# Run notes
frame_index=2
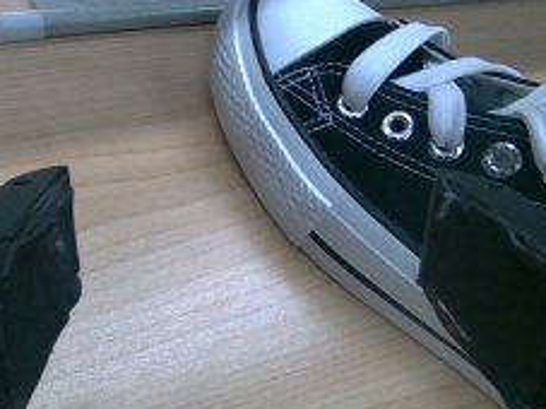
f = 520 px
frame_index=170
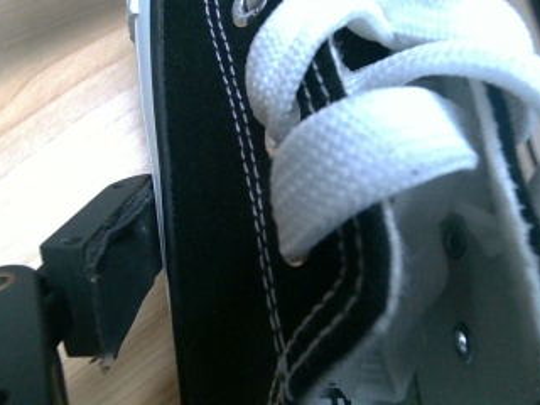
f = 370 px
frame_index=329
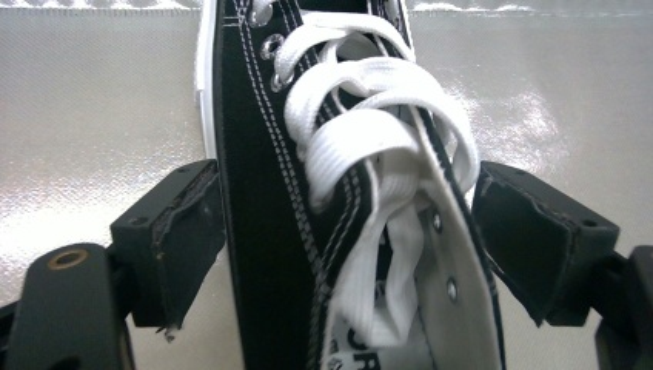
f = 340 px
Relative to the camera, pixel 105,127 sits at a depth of 0.25 meters.
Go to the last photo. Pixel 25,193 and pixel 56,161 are 0.03 meters apart.
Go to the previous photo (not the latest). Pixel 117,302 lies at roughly 0.08 meters from the camera.
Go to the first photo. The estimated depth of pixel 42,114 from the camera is 0.19 meters.
